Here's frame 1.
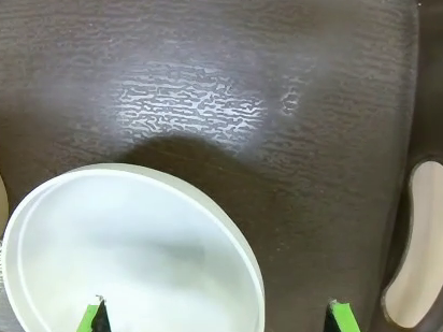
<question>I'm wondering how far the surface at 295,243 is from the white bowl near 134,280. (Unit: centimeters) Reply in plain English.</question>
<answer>Close to 8.1 cm.</answer>
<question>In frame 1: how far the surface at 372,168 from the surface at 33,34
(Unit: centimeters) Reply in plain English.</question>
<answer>Roughly 17.5 cm.</answer>
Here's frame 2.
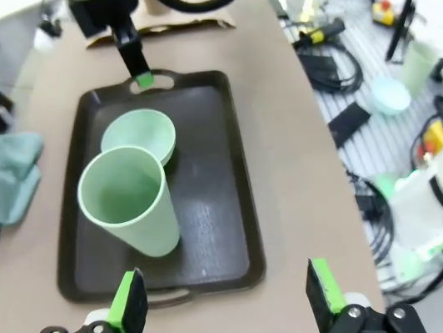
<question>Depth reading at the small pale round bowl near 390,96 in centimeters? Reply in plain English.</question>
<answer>It's 66.8 cm away.</answer>
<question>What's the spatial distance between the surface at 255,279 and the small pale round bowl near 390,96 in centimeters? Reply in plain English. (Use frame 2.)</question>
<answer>Close to 58.5 cm.</answer>
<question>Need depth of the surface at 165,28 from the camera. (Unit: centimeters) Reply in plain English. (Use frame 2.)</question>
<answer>I'd say 63.8 cm.</answer>
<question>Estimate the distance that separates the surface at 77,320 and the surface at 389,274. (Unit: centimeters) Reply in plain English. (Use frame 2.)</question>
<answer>Straight line: 54.0 cm.</answer>
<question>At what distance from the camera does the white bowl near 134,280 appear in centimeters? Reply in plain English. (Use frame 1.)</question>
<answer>Maybe 18.1 cm.</answer>
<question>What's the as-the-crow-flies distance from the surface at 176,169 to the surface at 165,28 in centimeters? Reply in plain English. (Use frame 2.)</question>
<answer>About 37.0 cm, straight-line.</answer>
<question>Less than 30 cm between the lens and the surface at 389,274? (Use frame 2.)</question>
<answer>no</answer>
